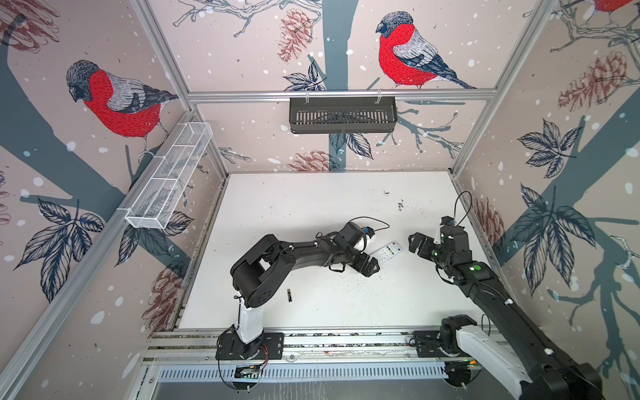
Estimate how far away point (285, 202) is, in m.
1.14
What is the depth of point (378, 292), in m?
0.86
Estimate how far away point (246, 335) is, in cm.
61.0
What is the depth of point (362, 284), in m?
0.87
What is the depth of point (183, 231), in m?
0.96
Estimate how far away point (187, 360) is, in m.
0.74
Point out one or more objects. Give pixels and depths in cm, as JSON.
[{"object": "aluminium front rail", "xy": [163, 346], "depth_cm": 76.8}, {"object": "slotted cable duct", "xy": [199, 372], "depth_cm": 71.3}, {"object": "white wire mesh basket", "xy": [153, 206], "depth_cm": 72.2}]
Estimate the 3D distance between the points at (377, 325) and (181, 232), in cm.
80.6
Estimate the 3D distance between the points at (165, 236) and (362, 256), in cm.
69.7
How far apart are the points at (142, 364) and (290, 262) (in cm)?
66.1
